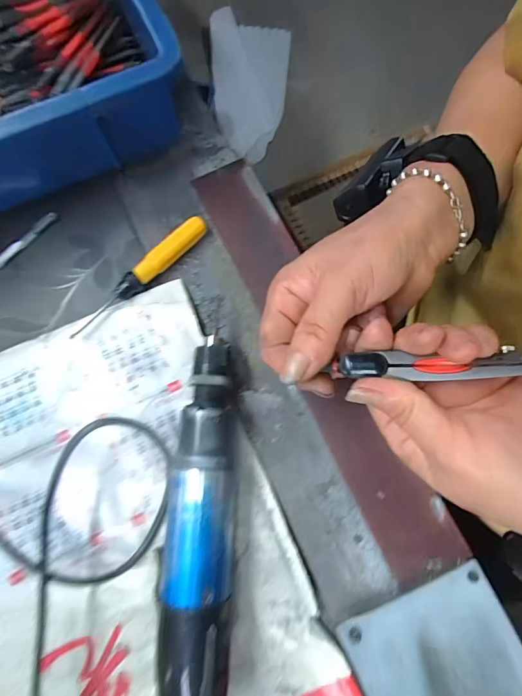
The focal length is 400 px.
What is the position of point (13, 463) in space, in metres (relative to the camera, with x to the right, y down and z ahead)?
(-0.168, 0.078, 0.272)

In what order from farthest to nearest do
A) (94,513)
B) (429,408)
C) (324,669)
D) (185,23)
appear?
(185,23) > (94,513) > (324,669) > (429,408)

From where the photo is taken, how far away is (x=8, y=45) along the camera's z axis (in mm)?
264

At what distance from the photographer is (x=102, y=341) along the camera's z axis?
11.27 inches

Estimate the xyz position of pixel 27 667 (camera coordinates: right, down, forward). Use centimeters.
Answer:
(-14.2, 19.4, 24.3)

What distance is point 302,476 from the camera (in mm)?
267

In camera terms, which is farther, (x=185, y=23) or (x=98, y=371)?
(x=185, y=23)

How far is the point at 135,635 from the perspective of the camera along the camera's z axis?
0.808ft

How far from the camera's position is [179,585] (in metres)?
0.21

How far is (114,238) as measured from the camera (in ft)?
1.02

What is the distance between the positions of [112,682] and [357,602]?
15.5 centimetres

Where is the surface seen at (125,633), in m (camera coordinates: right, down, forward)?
(-0.084, 0.176, 0.247)

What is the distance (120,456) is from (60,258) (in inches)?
6.25

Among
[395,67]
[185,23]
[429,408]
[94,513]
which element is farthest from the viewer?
[395,67]

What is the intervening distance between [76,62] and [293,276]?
22.0 centimetres

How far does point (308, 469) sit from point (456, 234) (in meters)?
0.17

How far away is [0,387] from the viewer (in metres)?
0.28

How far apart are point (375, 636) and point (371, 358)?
0.548ft

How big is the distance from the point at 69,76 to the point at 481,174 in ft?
0.91

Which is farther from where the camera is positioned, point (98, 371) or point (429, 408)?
point (98, 371)

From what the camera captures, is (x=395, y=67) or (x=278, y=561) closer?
(x=278, y=561)

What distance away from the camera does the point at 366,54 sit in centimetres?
150.7

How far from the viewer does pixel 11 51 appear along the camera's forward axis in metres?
0.26
